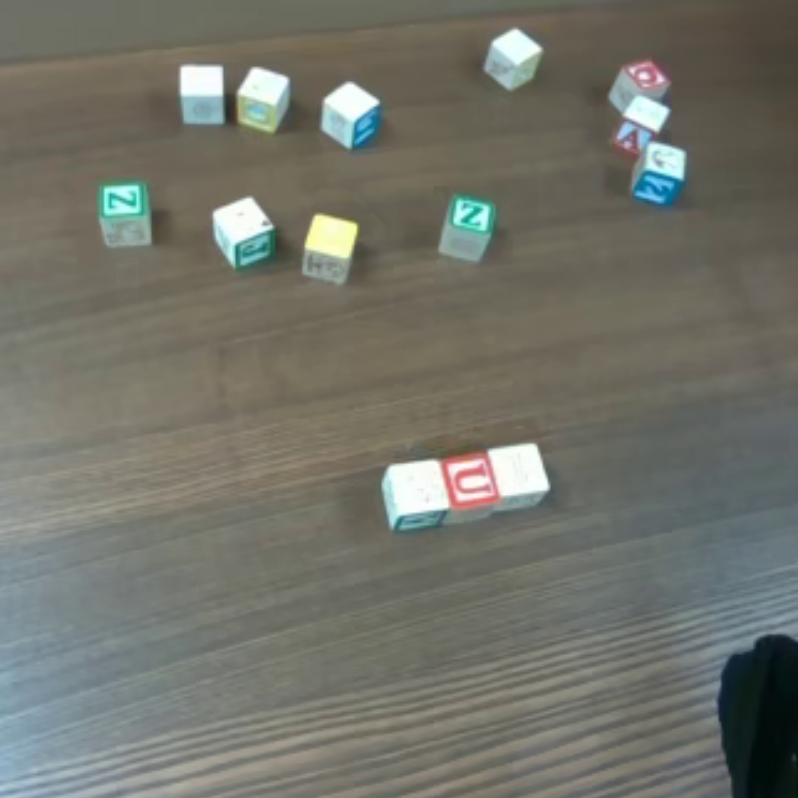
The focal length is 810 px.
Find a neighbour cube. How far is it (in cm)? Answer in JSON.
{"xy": [246, 234], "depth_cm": 52.1}
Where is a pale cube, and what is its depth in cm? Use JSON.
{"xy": [350, 110], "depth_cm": 58.2}
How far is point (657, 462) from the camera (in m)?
0.51
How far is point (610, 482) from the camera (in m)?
0.50
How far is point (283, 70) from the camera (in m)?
0.64
